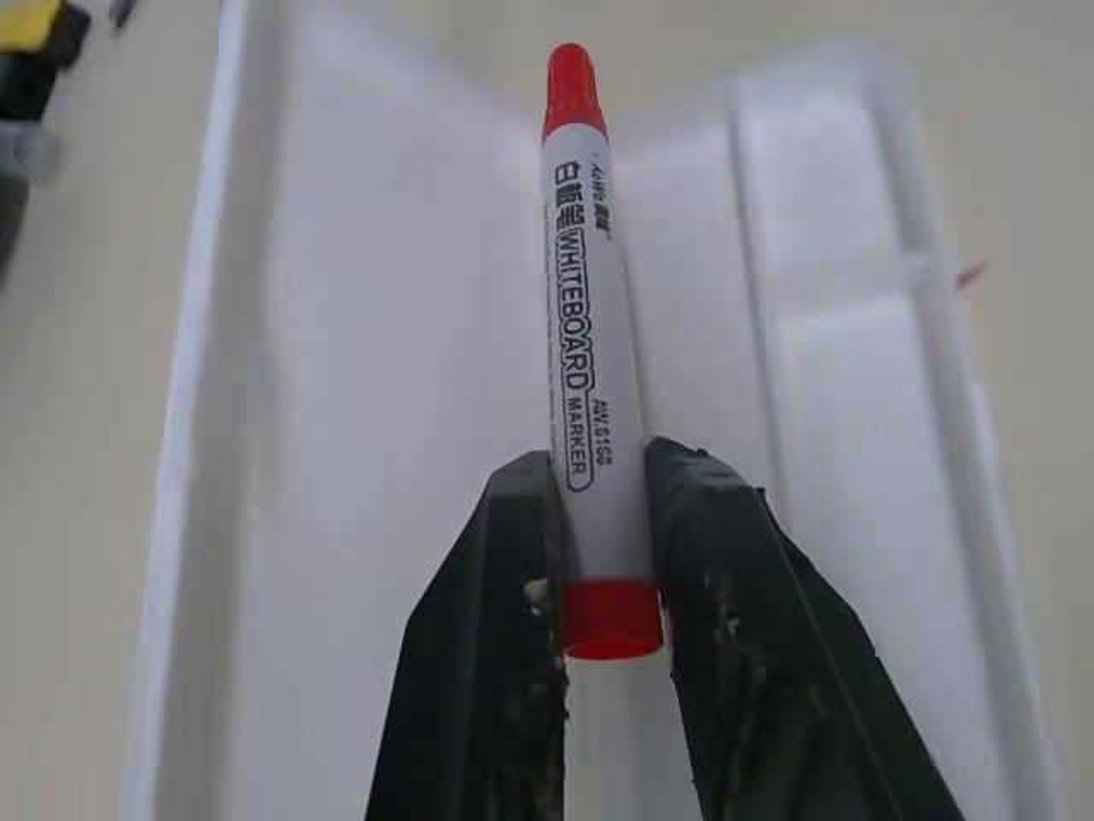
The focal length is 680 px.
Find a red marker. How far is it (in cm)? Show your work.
Location: (582, 342)
Edges: (549, 355), (632, 349)
Apparent size = √((632 − 549)² + (355 − 349)²) = 83 px
Actual size ≈ 1.3 cm
Distance = focal length × actual size ÷ apparent size = 680 × 1.3 ÷ 83 = 10.7 cm
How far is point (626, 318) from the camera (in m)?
0.11
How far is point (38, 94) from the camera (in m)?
0.38
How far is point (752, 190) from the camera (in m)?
0.17
